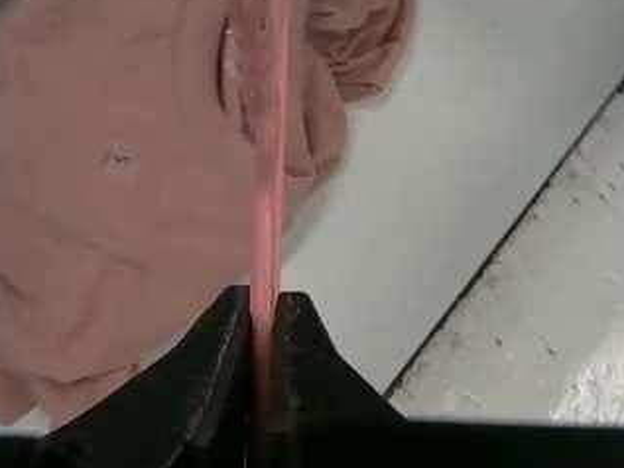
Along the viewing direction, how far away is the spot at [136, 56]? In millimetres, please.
375 millimetres
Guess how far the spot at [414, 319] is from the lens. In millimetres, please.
465 millimetres
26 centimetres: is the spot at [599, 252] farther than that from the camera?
Yes
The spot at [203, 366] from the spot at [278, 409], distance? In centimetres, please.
2 centimetres
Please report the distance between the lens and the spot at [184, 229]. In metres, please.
0.38 metres
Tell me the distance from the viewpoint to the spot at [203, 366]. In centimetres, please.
10 centimetres
